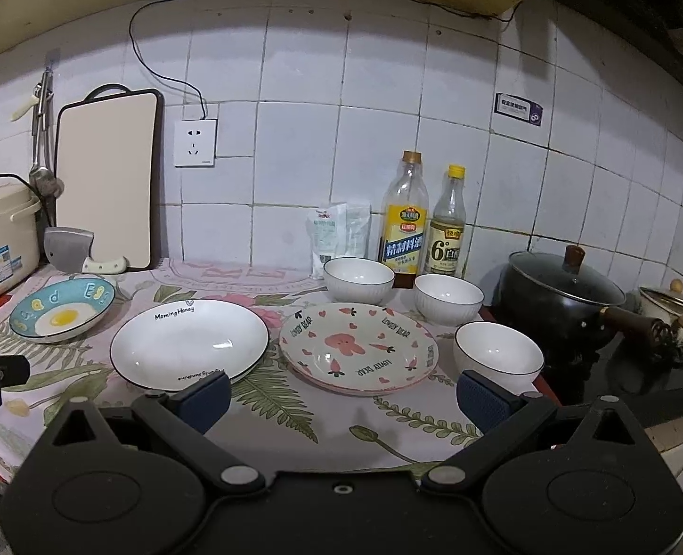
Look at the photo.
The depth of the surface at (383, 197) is 679 mm.
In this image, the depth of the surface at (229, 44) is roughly 541 mm.
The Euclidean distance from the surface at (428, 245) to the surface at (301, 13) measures 525 mm.
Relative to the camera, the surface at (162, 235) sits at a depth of 680 mm.
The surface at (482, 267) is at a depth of 745 mm.
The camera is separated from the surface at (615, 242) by 733 mm.
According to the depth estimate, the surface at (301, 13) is 527 mm from the camera.
